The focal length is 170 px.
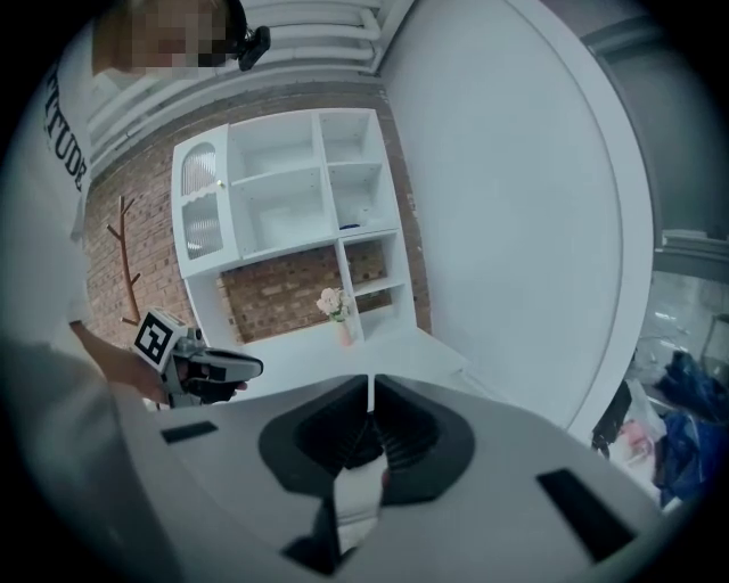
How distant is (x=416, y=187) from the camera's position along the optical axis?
3.335 feet

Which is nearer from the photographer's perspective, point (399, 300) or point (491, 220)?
point (491, 220)

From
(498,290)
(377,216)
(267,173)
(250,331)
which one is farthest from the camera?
(250,331)

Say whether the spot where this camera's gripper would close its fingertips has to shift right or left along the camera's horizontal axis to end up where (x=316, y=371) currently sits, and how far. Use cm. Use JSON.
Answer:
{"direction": "left", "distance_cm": 21.8}

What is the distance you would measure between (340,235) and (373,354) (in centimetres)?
52.0

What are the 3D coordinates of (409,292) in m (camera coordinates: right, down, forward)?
(0.188, 0.003, 0.825)

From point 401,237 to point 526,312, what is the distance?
62.8cm

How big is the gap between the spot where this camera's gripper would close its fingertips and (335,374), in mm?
596

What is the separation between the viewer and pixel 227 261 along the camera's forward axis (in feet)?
1.799

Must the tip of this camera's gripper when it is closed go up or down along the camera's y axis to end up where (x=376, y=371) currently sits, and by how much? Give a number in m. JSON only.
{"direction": "down", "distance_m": 0.242}

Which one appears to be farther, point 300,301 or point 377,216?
point 300,301

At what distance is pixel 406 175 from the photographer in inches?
41.14

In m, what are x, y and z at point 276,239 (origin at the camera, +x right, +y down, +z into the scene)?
(-0.492, -0.270, 0.809)

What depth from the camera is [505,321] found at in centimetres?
66.1

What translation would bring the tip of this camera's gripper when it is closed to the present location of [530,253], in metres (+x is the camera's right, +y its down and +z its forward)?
(0.591, -0.193, 0.384)

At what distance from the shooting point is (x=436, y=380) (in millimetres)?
501

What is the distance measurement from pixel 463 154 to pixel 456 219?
0.320m

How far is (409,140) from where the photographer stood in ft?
2.970

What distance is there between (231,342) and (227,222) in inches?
24.43

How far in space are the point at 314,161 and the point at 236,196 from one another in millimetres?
415

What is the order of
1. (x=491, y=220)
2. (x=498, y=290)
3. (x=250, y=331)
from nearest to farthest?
(x=491, y=220) → (x=498, y=290) → (x=250, y=331)

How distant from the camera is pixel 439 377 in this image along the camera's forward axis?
504 millimetres

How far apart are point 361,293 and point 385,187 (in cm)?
50.8

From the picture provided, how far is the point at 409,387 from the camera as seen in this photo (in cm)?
8.4

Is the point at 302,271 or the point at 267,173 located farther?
the point at 302,271

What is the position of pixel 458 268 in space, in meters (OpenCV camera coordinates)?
(0.481, -0.129, 0.884)

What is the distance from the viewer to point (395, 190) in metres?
1.041
